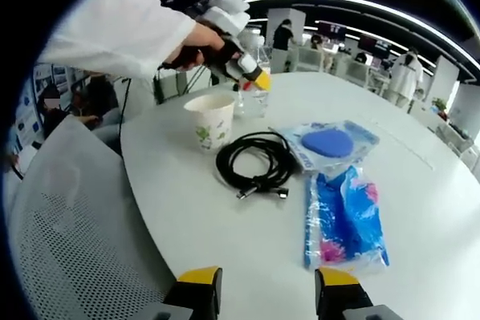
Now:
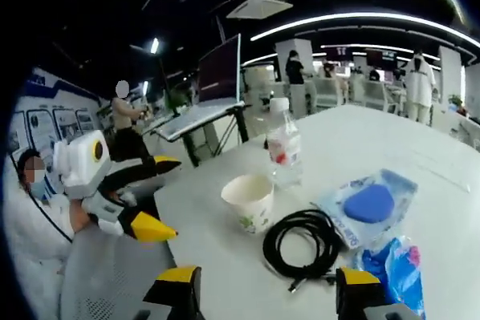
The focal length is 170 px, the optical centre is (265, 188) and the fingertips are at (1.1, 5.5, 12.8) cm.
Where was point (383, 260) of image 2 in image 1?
[338, 186]
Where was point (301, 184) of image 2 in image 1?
[264, 116]
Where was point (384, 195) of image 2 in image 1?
[343, 139]
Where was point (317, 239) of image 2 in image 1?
[272, 160]
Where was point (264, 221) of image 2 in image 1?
[220, 135]
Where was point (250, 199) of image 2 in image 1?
[210, 107]
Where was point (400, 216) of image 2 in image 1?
[358, 158]
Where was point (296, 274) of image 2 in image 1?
[246, 186]
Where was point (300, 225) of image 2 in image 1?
[257, 146]
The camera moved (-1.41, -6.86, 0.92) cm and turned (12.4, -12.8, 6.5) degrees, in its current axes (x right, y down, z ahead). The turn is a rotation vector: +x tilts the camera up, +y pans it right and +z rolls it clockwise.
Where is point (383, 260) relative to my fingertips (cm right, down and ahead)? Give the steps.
Match in image 1: (338, 186)
Lens distortion: too large to triangulate
Depth ≈ 17.0 cm
Right of the camera ≈ 15.5 cm
Down from the camera ≈ 9.5 cm
From the fingertips = (right, down, depth) − fingertips = (15.5, 9.5, 17.0) − (1.1, 5.5, 12.8) = (14.4, 4.0, 4.2) cm
Between the fingers? no
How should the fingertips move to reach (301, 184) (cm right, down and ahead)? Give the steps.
Match in image 1: (264, 116)
Lens distortion: too large to triangulate
Depth ≈ 35.5 cm
Right of the camera ≈ 7.6 cm
Down from the camera ≈ -1.0 cm
From the fingertips = (right, down, depth) − fingertips = (7.6, -1.0, 35.5) − (1.1, 5.5, 12.8) = (6.5, -6.5, 22.7) cm
Between the fingers? no
